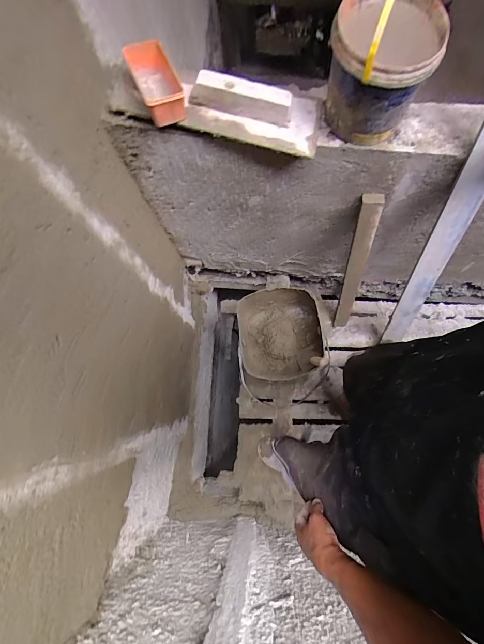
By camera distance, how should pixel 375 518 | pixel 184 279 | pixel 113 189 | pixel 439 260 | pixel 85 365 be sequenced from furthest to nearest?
pixel 184 279, pixel 439 260, pixel 113 189, pixel 85 365, pixel 375 518

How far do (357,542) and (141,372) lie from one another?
30.51 inches

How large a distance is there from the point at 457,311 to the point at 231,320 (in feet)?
5.954

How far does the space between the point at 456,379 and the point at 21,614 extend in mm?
748

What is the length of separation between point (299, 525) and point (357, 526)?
14.6 centimetres

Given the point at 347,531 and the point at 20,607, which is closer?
the point at 347,531

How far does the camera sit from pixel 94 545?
2.592 ft

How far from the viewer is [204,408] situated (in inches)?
66.56

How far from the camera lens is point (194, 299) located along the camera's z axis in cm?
165.5

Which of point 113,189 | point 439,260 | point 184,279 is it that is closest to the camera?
point 113,189

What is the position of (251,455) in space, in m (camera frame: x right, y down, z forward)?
(0.042, 0.541, 1.309)

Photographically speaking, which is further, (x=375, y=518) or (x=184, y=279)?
(x=184, y=279)

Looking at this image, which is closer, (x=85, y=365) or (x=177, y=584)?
(x=85, y=365)

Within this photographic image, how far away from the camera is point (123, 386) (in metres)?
0.944

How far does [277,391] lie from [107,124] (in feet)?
3.345

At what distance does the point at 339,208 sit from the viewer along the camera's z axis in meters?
0.988

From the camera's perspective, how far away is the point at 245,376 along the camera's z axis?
130.7 cm

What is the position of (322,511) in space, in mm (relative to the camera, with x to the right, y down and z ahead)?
(142, 333, 554)

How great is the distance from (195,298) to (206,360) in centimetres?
35.7

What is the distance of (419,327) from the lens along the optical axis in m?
1.371

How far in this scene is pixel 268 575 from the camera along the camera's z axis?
0.922 metres

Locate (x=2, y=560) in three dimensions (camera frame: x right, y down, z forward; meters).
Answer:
(-0.358, 0.362, 0.516)

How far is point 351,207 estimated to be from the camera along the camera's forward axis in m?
0.975
